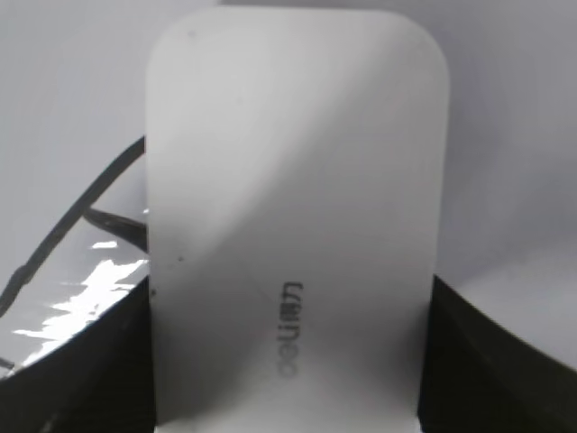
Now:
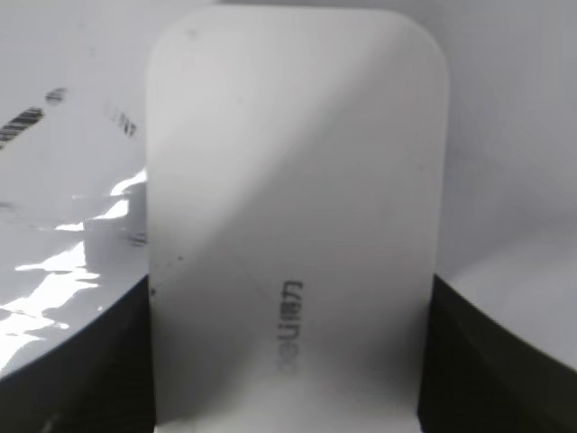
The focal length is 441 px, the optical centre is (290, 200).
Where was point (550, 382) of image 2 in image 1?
on the gripper
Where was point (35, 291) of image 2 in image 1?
hidden
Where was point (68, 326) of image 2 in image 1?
hidden
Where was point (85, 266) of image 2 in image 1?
hidden
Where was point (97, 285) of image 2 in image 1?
hidden
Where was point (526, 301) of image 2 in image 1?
out of view
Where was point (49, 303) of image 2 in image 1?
hidden
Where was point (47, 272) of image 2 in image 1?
hidden
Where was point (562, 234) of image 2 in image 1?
out of view
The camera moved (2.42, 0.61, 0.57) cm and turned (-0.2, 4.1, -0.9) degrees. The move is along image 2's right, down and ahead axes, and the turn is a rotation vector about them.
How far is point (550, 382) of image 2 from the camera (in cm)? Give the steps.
Match in image 1: it moves with the camera, so can't triangulate
Estimated depth ≈ 6.8 cm
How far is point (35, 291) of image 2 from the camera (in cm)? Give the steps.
Match in image 1: hidden, so can't triangulate
Estimated depth ≈ 13.1 cm
